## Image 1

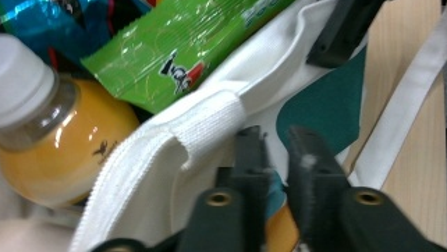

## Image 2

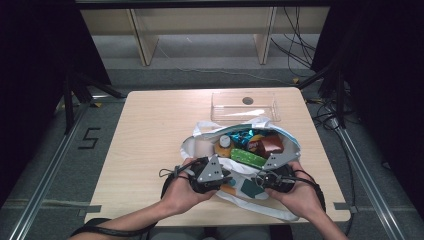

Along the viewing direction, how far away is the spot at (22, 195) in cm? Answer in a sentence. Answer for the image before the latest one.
The depth of the spot at (22, 195) is 13.8 cm.
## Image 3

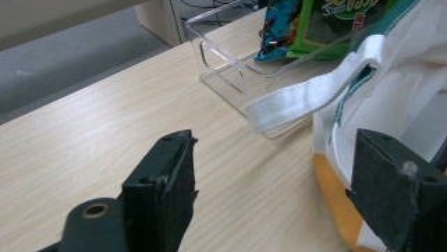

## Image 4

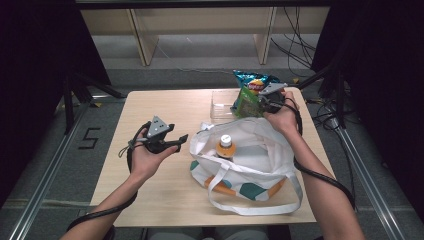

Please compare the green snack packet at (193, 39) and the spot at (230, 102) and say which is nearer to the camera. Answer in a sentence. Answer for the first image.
Comparing how far the green snack packet at (193, 39) and the spot at (230, 102) are from the camera, the nearer is the spot at (230, 102).
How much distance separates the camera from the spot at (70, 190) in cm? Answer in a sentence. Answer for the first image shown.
The distance between the lens and the spot at (70, 190) is 13.4 cm.
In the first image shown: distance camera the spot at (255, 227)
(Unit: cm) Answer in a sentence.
The depth of the spot at (255, 227) is 7.4 cm.
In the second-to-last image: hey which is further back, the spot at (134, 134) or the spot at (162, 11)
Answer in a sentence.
Of the spot at (134, 134) and the spot at (162, 11), the more remote from the camera is the spot at (162, 11).
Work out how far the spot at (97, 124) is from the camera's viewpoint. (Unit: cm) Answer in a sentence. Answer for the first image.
From where the picture was taken, the spot at (97, 124) is about 13.4 cm away.
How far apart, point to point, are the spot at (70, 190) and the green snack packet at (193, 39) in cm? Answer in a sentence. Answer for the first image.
In the real scene, the spot at (70, 190) and the green snack packet at (193, 39) are separated by 8.6 cm, point to point.
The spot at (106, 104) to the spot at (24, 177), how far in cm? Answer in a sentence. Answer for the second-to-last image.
A straight line from the spot at (106, 104) to the spot at (24, 177) would be 12.1 cm long.
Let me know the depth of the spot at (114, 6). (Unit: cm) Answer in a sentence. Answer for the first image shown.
As far as I can tell, the spot at (114, 6) is 14.5 cm from the camera.
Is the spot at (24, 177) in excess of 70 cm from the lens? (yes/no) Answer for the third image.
no
